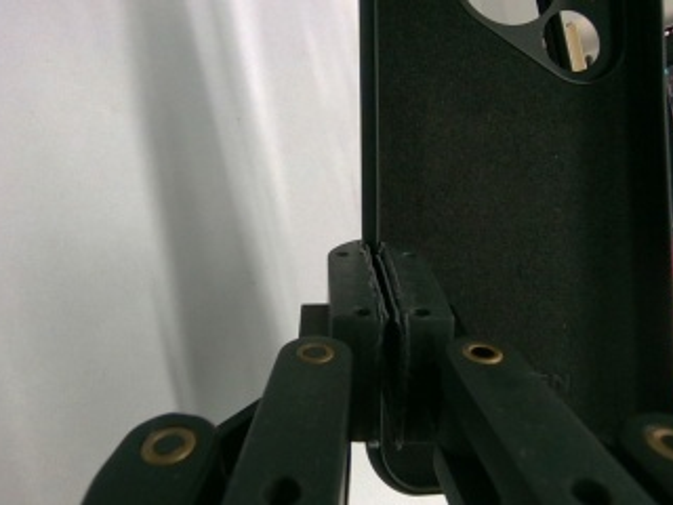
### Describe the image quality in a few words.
Slightly soft and grainy

### How far from the camera would you say the case near (507, 211) is? A rough figure will do.
approximately 16 centimeters

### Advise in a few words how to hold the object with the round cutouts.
Grip it gently by its edge

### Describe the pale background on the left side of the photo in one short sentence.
It is a plain, whitish surface with soft grey shadows and streaks.

### Is distance camera to point (610, 148) smaller than 37 centimeters? Yes or no?
yes

